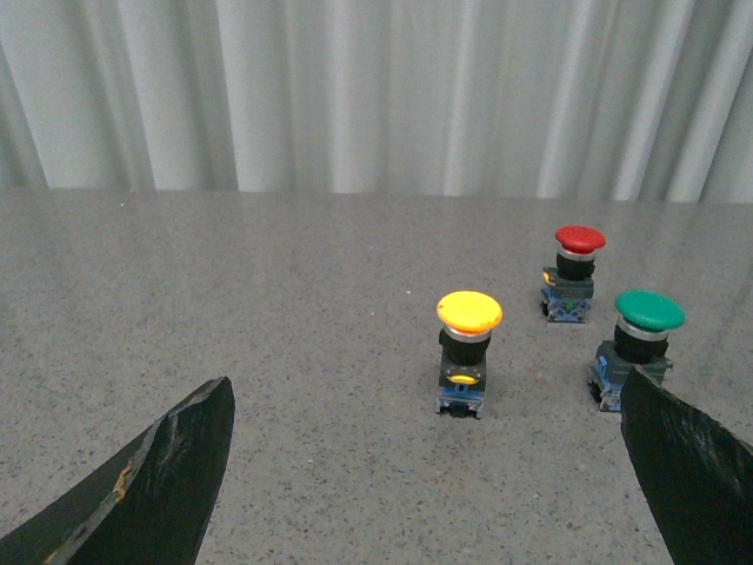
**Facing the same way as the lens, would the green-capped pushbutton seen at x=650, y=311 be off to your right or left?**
right

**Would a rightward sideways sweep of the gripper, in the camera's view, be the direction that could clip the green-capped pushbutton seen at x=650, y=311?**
yes

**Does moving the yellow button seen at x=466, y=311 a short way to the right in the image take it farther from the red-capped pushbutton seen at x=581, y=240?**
no

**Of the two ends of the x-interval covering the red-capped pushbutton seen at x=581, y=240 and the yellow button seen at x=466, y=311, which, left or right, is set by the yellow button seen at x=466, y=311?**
left

